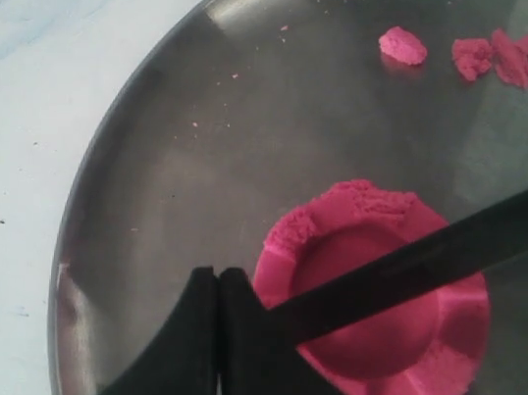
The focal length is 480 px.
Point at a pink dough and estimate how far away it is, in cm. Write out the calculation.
Pixel: (400, 44)
Edge pixels: (382, 35), (425, 57)
Size in pixels = sqrt((425 - 382)**2 + (57 - 35)**2) = 48 px
Physical size ~ 1.7 cm
Distance from the camera = focal length * physical size / size in pixels = 480 * 1.7 / 48 = 17.0 cm
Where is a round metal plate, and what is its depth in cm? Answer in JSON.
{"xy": [267, 101], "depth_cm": 18.8}
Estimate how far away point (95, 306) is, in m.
0.181
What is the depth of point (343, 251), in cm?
13.6
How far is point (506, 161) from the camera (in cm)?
15.1
